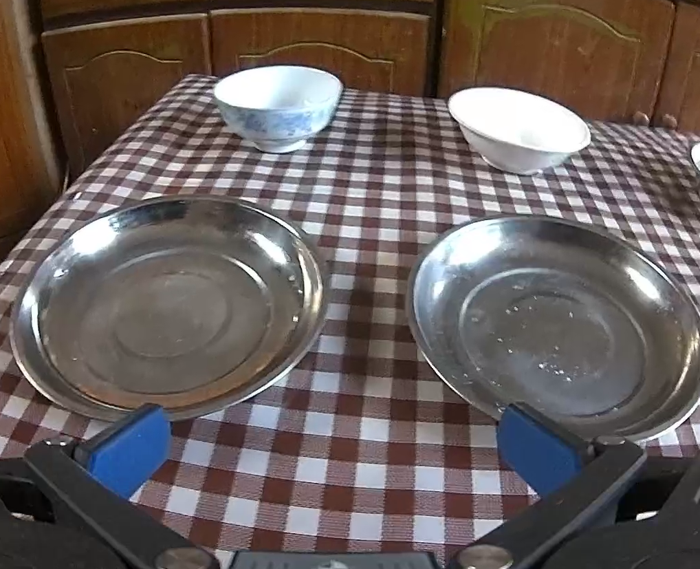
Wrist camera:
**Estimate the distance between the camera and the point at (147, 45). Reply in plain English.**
Looking through the camera, the point at (147, 45) is about 78.7 cm away.

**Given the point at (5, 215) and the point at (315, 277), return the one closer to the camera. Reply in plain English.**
In the depth comparison of the point at (5, 215) and the point at (315, 277), the closer one is the point at (315, 277).

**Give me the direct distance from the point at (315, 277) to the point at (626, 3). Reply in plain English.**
The distance from the point at (315, 277) to the point at (626, 3) is 69.1 cm.

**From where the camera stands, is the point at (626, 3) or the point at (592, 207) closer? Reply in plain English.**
Checking the point at (626, 3) against the point at (592, 207), the one with less depth is the point at (592, 207).

